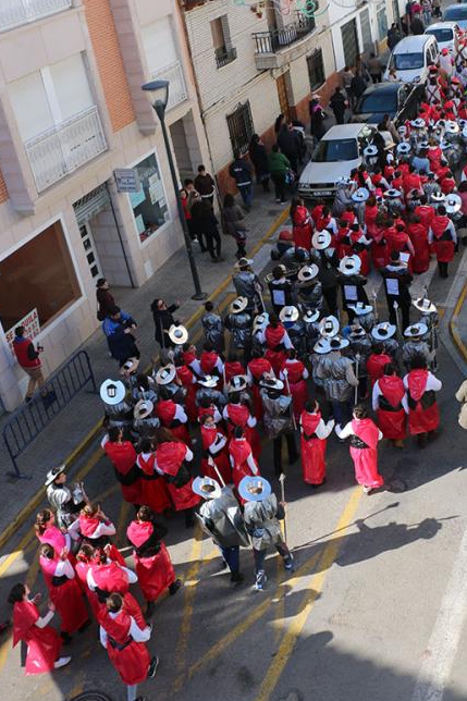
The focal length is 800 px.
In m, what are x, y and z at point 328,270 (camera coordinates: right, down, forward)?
(1.71, -1.45, 14.42)

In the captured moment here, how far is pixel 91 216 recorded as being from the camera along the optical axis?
16359 millimetres

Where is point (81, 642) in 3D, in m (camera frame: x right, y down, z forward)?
(-1.71, 3.27, 9.30)

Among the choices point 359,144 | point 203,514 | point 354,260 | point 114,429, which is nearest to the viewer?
point 203,514

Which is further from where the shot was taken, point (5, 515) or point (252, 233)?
point (252, 233)

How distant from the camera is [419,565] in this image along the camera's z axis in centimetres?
915

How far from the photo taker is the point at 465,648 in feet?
26.5

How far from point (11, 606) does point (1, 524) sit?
5.42ft

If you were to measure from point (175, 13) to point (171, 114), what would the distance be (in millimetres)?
2257

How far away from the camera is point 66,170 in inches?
576

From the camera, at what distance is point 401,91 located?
2307cm

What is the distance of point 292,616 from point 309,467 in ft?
7.28

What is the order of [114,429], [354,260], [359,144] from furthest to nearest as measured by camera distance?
[359,144]
[354,260]
[114,429]

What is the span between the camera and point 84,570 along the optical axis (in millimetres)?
8768

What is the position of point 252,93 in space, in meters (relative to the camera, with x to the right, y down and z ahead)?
(0.53, -7.45, 22.83)

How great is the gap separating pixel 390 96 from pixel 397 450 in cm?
1504

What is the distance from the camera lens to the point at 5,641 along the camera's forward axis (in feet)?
31.3

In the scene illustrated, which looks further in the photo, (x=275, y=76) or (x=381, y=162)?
(x=275, y=76)

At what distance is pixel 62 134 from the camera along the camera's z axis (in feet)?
47.5

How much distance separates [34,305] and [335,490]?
6965mm

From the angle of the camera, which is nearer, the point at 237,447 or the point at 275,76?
the point at 237,447

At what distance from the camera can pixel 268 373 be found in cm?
1090

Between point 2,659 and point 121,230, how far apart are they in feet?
32.4
